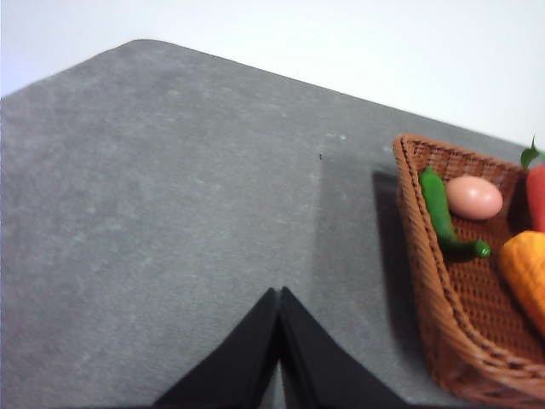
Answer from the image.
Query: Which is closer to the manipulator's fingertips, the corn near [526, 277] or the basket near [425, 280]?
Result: The basket
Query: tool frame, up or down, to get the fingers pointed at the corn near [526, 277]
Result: Down
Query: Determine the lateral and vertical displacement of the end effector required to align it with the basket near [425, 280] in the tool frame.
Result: 89 mm right and 56 mm down
